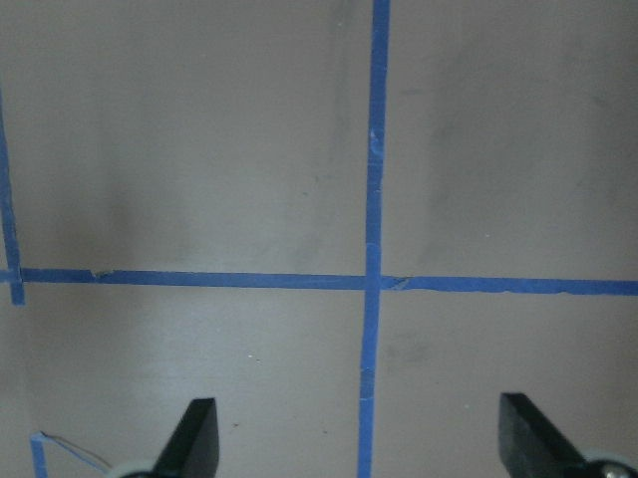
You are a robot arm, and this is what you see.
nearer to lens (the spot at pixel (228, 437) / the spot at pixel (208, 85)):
the spot at pixel (208, 85)
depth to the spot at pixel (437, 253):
29.9 cm
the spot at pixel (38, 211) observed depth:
30.8 cm
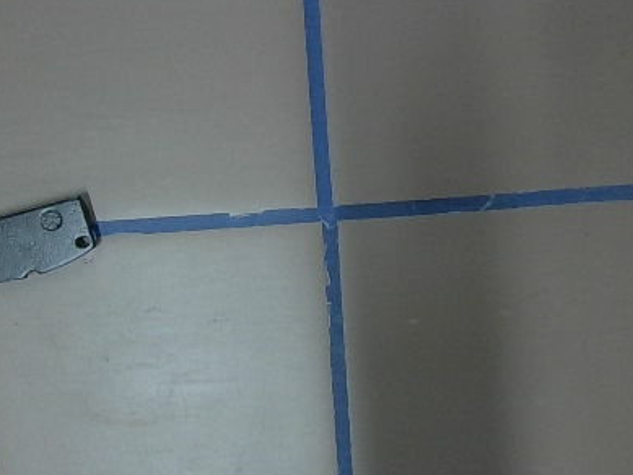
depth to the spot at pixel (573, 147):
48.2 cm
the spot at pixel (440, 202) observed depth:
48.5 cm
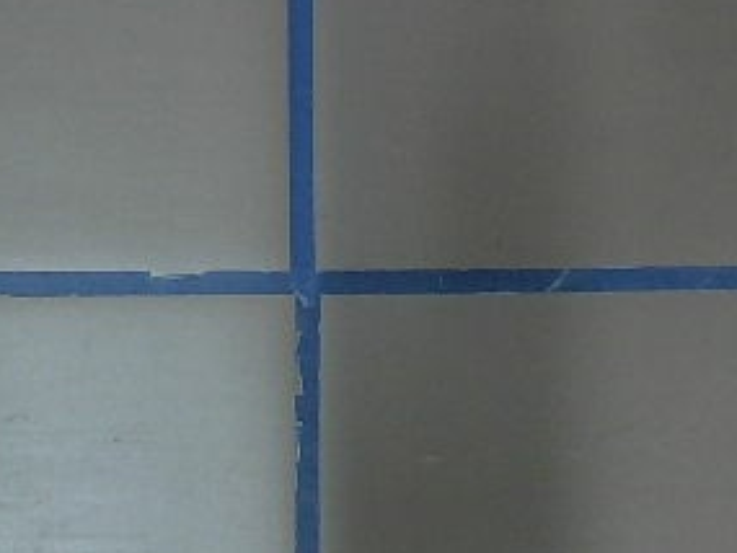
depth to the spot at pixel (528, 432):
49.8 cm
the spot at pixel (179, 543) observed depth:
49.2 cm
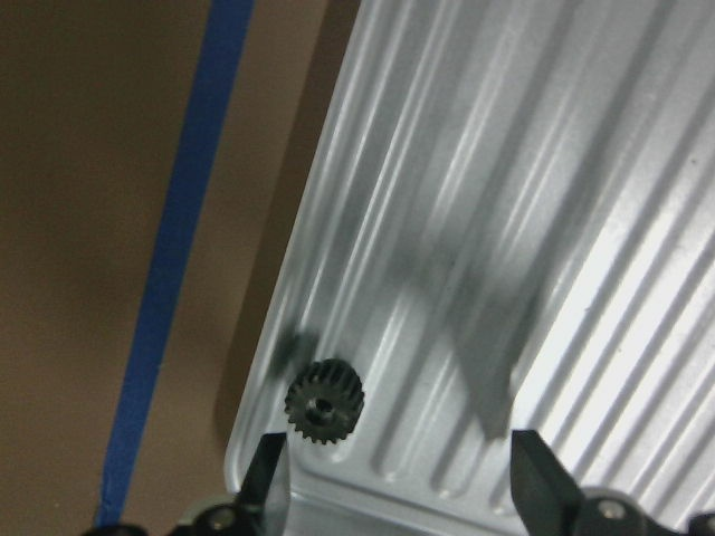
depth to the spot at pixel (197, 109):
13.2 cm
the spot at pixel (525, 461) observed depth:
13.9 cm
